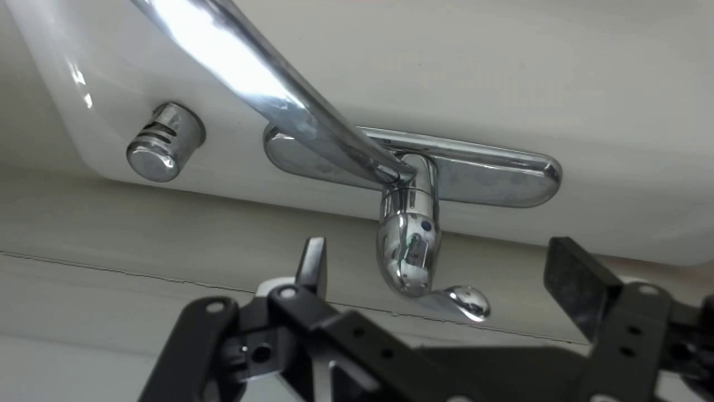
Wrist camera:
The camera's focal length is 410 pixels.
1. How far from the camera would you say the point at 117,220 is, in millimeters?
It's about 412 millimeters away.
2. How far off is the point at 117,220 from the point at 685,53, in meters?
About 0.498 meters apart.
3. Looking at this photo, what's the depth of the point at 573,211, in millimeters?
Depth: 380 millimeters.
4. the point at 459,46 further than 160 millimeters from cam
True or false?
True
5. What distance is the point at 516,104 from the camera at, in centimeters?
That's 31.6 centimeters.
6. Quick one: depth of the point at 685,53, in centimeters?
Somewhere near 27.8 centimeters.
